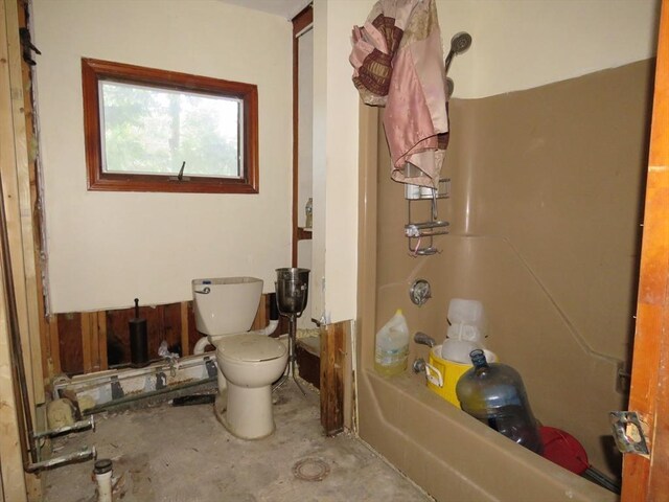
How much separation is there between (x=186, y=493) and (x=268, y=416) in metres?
0.50

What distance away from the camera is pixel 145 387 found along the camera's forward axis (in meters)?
2.29

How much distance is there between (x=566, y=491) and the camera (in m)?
1.14

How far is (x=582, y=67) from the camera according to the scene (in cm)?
170

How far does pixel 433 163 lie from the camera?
5.38 ft

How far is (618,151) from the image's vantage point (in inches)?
63.3

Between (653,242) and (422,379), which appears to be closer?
(653,242)

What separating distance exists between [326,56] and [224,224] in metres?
1.26

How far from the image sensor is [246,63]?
8.18ft

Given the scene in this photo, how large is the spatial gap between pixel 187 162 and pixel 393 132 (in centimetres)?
143

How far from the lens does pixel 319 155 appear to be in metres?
1.91

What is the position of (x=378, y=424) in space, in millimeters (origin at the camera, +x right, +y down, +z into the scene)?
(204, 793, 1793)

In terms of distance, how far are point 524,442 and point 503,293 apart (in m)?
0.74

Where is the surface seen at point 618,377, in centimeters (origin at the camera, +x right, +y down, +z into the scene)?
(118, 52, 163)

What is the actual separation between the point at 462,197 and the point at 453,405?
1.09 m

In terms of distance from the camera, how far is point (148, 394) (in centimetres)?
228

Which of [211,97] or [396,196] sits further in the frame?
[211,97]

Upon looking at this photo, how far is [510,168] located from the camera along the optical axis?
6.49 feet

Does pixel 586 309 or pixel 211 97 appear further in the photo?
pixel 211 97

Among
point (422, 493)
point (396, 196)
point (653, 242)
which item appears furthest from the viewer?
point (396, 196)

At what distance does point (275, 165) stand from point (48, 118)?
125 cm

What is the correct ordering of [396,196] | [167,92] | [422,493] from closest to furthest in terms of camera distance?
[422,493]
[396,196]
[167,92]

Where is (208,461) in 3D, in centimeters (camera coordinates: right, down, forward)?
(-57, 95, 176)
